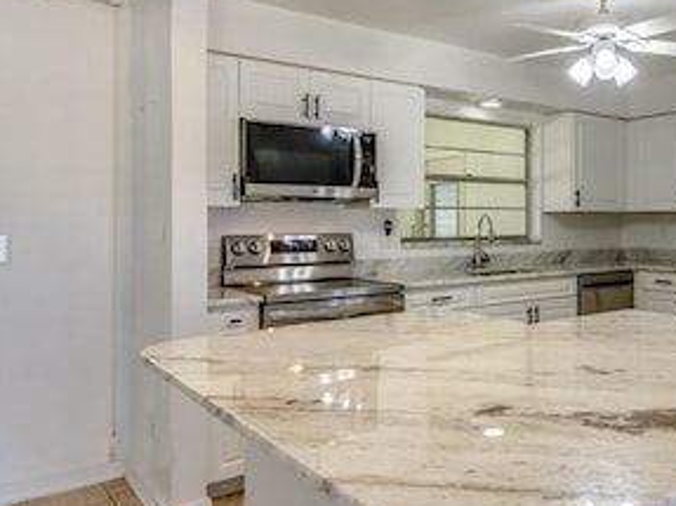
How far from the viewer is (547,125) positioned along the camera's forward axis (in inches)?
191

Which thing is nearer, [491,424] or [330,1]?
[491,424]

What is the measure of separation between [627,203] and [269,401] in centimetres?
445

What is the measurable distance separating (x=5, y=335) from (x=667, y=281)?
3911mm

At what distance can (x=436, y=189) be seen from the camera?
472 centimetres

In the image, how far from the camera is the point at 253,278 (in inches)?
150

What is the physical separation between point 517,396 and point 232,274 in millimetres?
2753

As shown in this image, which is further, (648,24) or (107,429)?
(107,429)

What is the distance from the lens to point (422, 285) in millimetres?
3826

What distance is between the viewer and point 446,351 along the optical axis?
5.23 ft

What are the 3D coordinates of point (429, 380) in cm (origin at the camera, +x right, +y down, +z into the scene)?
(19, 25, 134)

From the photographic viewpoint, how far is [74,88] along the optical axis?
11.2 ft

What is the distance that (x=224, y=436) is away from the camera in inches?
125

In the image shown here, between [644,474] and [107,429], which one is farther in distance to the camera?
[107,429]

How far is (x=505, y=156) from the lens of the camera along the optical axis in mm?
4980

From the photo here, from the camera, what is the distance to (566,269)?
15.3ft

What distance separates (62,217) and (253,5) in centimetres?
136

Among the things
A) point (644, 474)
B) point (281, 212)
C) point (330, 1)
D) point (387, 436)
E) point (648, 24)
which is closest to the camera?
point (644, 474)

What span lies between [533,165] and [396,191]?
61.0 inches

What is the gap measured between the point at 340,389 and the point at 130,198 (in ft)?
7.98

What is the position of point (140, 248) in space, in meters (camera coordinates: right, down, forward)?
(-0.86, -0.03, 3.32)

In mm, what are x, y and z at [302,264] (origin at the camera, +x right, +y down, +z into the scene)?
(-163, 58, 3956)

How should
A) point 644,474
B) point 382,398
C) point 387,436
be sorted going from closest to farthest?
point 644,474 < point 387,436 < point 382,398
